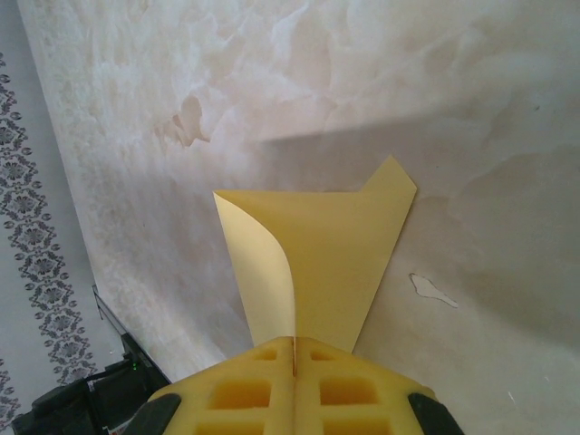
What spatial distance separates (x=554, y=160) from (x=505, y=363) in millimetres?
58

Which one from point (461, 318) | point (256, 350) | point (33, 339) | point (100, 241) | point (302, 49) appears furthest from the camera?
point (33, 339)

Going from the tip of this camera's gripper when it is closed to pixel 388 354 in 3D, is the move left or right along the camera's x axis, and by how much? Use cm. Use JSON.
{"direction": "right", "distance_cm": 3.6}

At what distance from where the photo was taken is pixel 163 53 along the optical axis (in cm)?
21.0

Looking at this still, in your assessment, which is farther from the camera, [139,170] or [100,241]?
[100,241]

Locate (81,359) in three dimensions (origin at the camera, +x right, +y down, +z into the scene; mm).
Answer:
(-422, 278, 712)

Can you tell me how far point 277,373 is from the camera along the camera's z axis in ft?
0.232

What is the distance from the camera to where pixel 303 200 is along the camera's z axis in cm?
12.1

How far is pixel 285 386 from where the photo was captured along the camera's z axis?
6.6 cm

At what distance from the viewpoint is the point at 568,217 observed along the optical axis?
7.9 centimetres

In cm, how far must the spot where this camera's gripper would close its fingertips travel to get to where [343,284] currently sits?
3.7

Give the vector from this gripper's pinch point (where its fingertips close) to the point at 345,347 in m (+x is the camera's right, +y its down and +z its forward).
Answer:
(0.021, 0.014, 0.046)

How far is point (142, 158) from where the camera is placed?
286 mm

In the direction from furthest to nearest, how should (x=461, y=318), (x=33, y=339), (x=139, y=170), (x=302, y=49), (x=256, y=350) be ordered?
(x=33, y=339)
(x=139, y=170)
(x=302, y=49)
(x=461, y=318)
(x=256, y=350)

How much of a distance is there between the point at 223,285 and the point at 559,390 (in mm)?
179

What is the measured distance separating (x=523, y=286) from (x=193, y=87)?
0.580 ft

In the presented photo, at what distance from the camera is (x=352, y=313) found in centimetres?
13.0

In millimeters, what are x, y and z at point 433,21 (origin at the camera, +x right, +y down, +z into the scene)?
(37, -51, 90)

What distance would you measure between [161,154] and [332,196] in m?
0.175

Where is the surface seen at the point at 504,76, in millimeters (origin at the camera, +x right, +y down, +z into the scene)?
(50, -34, 82)

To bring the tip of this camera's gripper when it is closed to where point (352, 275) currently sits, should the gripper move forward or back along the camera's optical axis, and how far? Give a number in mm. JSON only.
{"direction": "forward", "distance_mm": 28}

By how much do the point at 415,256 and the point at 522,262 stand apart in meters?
0.031

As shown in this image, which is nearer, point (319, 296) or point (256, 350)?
point (256, 350)

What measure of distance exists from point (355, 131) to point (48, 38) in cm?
49.8

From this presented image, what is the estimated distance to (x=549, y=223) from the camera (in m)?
0.082

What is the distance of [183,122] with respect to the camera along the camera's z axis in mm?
214

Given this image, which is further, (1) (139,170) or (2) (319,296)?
(1) (139,170)
